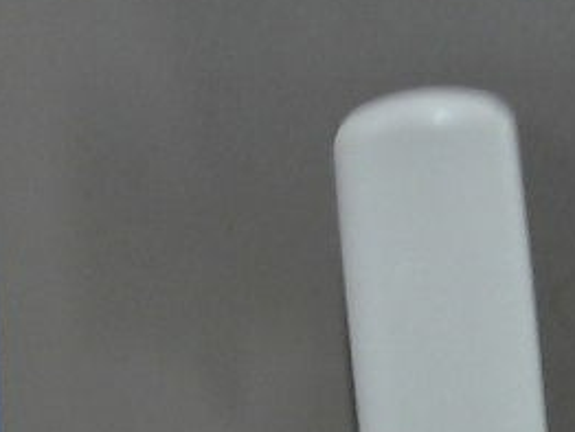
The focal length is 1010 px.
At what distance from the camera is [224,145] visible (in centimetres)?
27.1

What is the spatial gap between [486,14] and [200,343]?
0.114 meters

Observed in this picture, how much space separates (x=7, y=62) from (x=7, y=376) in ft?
0.274

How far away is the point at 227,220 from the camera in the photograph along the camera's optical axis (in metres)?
0.271

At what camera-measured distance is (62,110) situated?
27.8cm

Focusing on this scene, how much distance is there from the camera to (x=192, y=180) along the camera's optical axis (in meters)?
0.273

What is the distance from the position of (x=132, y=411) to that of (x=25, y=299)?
0.041 meters

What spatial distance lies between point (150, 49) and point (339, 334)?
3.51 inches

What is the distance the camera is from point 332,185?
0.266 m

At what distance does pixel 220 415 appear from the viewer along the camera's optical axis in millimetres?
273

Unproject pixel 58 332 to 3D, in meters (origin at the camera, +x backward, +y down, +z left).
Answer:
(-0.280, 0.031, 0.061)

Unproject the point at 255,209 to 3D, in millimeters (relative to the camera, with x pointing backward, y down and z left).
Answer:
(-270, -2, 8)

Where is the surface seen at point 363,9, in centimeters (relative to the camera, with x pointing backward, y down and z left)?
(-26.3, -5.3, -2.0)

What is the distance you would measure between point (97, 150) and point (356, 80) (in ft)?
0.232

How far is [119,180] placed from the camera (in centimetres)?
27.6

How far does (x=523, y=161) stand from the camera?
25.7 cm

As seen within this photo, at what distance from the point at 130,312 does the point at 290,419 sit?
5.1 centimetres

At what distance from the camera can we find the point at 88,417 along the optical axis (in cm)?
27.9
